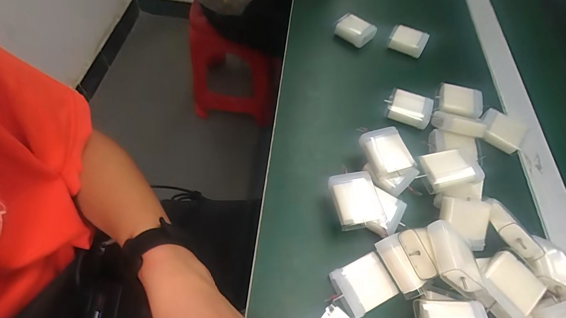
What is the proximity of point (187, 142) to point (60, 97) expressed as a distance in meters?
1.379

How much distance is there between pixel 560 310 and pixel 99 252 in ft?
1.555

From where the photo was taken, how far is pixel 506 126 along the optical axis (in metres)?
0.350

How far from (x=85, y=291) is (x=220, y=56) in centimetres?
95.6

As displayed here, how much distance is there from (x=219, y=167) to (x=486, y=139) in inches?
52.00

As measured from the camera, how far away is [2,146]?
0.801ft

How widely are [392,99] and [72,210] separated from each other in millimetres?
394

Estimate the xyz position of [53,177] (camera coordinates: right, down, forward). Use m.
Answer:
(-0.231, 0.019, 0.293)

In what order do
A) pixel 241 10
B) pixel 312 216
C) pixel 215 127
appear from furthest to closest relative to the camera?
pixel 215 127 > pixel 241 10 > pixel 312 216

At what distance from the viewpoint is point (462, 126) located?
0.331 metres

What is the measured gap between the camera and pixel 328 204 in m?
0.318

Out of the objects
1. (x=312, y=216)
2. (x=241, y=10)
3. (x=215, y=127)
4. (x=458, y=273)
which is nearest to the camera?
(x=458, y=273)

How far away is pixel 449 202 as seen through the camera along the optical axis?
281 millimetres

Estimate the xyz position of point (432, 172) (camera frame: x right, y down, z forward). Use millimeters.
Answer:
(156, 14, 304)

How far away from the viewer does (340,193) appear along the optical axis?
0.921 feet

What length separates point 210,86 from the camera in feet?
4.400

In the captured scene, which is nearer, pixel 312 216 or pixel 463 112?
pixel 312 216

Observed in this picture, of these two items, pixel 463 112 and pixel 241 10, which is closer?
pixel 463 112

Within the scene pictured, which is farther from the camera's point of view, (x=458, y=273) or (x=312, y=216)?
(x=312, y=216)

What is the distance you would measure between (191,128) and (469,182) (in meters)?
1.508

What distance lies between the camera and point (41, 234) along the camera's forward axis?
0.970ft

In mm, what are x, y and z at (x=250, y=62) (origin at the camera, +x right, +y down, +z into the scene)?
(-115, -339, 1018)

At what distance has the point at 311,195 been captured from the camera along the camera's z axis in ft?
1.068
